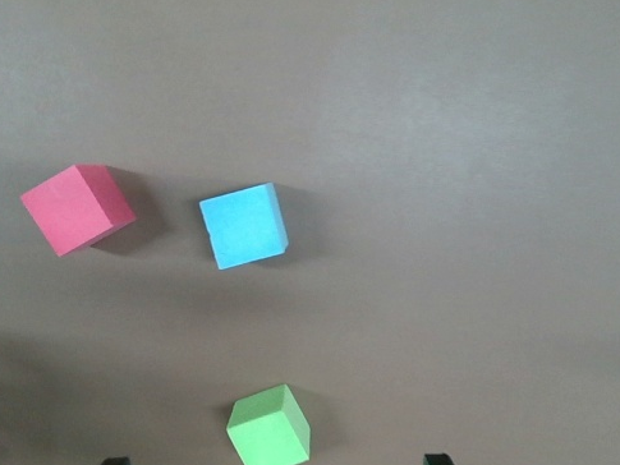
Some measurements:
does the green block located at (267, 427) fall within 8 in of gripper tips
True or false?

false

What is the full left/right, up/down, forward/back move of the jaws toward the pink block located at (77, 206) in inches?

7.3 in left, 3.7 in up, 10.6 in forward

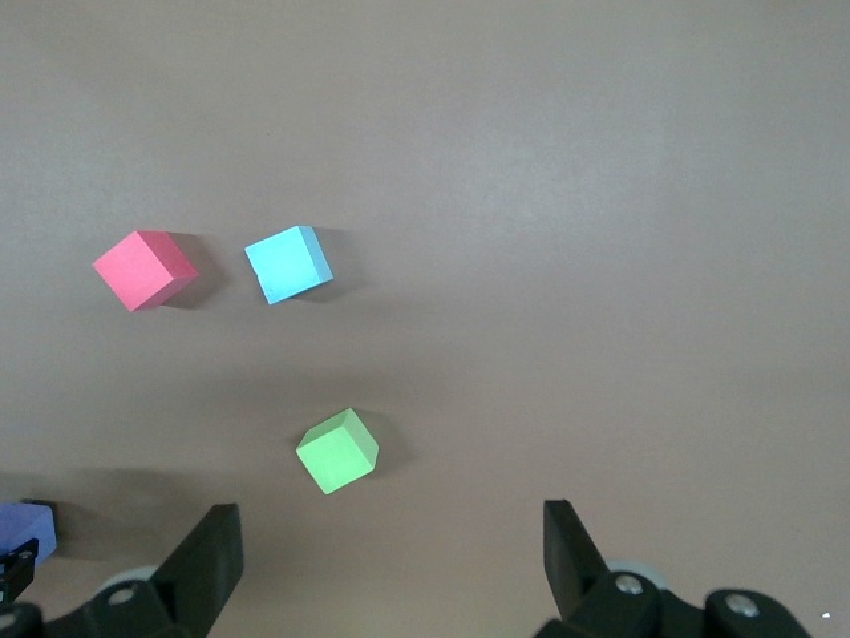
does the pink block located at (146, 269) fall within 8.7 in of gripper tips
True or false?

false

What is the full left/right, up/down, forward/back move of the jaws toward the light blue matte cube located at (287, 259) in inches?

4.9 in left, 3.1 in up, 13.8 in forward

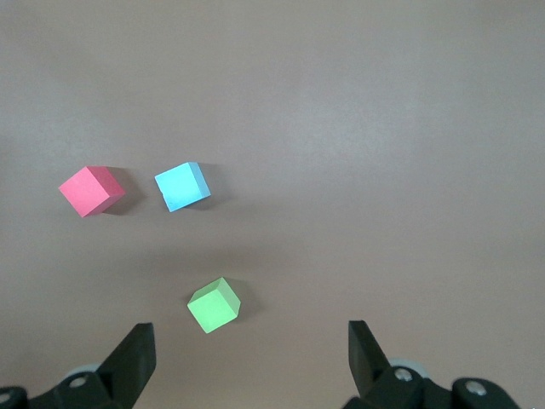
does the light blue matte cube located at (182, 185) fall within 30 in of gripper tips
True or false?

true

